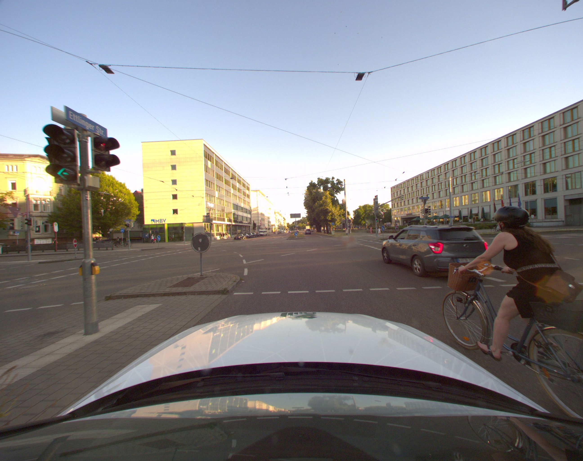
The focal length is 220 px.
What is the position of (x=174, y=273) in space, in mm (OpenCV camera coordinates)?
(-4909, 1777, 8866)

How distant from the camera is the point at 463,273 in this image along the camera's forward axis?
249cm

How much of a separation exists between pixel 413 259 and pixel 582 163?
60774mm

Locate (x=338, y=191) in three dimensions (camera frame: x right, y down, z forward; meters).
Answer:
(12.54, -10.67, 63.22)

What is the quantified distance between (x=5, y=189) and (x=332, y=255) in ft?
198

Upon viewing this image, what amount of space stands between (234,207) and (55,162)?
7128cm

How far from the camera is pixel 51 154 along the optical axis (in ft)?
10.2

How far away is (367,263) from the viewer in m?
9.76

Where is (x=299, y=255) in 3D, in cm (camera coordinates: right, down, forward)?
(24, 154, 1293)

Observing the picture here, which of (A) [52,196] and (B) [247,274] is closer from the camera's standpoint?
(B) [247,274]

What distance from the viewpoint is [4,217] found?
3509cm

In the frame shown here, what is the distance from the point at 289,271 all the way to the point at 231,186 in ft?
219

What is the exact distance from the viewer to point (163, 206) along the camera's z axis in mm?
49060

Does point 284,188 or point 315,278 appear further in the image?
point 284,188

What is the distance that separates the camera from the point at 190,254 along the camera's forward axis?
1686 cm

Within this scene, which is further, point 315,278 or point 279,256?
point 279,256

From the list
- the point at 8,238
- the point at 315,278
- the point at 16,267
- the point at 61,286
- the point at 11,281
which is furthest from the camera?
the point at 8,238

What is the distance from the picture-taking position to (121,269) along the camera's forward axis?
10891 millimetres

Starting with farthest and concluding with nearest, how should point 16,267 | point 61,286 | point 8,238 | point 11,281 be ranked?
1. point 8,238
2. point 16,267
3. point 11,281
4. point 61,286

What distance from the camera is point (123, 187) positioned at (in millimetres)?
46947

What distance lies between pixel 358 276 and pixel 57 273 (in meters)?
14.3

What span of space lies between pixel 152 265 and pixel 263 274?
7454mm

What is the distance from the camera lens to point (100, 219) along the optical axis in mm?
42821
